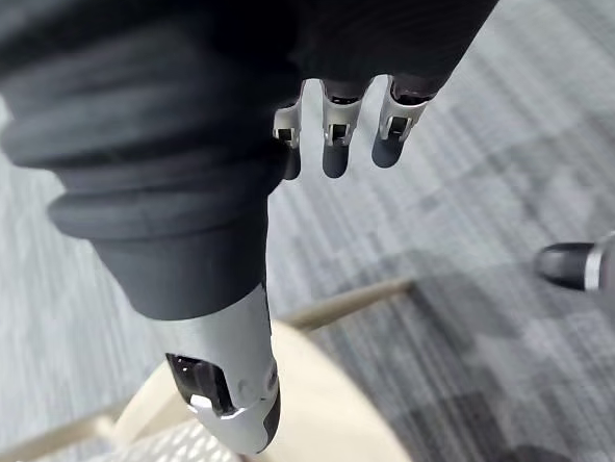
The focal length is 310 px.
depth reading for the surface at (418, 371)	519 millimetres.
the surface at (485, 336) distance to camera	478 millimetres.
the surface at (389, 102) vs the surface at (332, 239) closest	The surface at (389, 102).
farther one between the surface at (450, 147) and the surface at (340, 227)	The surface at (340, 227).
